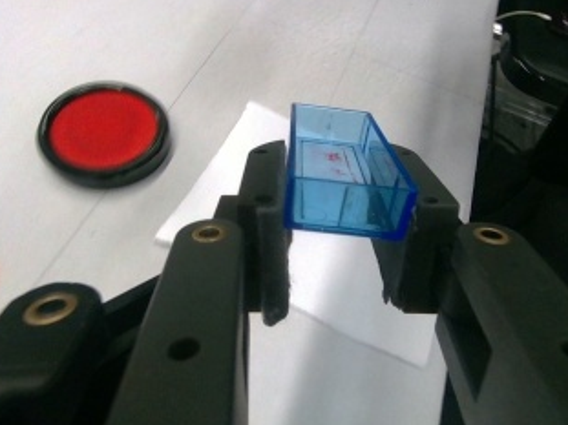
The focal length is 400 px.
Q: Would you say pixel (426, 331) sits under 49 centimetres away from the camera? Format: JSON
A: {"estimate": true}
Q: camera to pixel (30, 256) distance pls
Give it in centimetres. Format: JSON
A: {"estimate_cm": 19.8}
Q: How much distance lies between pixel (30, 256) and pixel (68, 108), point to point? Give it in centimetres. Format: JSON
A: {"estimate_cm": 8.6}
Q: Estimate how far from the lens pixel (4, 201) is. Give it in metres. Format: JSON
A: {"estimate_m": 0.211}
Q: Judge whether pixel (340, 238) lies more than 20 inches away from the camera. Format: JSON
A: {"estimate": false}
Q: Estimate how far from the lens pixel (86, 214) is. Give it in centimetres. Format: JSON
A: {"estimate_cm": 21.2}
